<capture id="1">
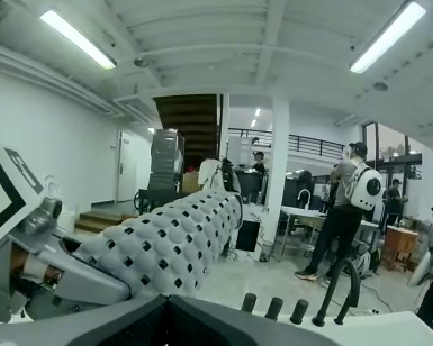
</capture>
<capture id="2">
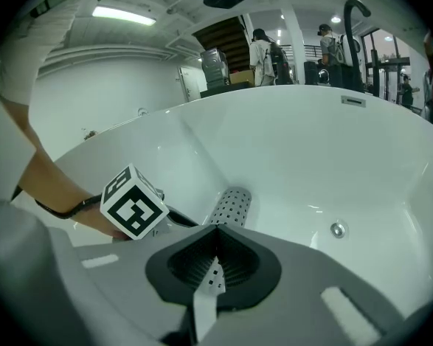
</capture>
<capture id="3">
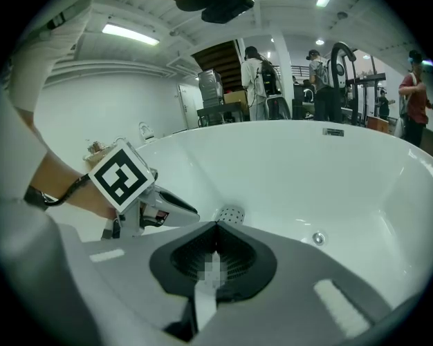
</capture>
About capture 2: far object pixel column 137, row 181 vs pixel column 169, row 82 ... Pixel column 169, row 82
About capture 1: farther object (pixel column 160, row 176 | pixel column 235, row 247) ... Pixel column 160, row 176
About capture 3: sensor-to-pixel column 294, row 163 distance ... 36 cm
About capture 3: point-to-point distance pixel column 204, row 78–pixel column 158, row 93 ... 166 cm
